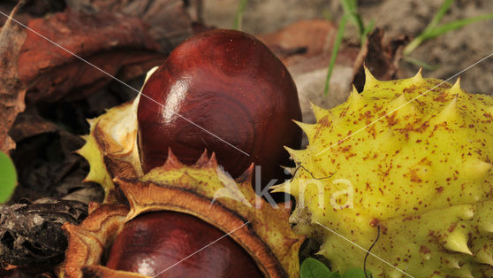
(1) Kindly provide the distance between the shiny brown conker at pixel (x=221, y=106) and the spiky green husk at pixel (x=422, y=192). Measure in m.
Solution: 0.048
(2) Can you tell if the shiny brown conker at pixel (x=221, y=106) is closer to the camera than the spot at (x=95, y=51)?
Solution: Yes.
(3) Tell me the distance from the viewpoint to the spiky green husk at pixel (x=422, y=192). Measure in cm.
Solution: 16.8
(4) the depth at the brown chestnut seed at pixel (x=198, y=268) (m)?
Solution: 0.164
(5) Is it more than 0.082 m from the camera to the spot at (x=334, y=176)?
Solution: Yes.
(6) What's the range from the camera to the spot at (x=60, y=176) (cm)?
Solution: 22.7
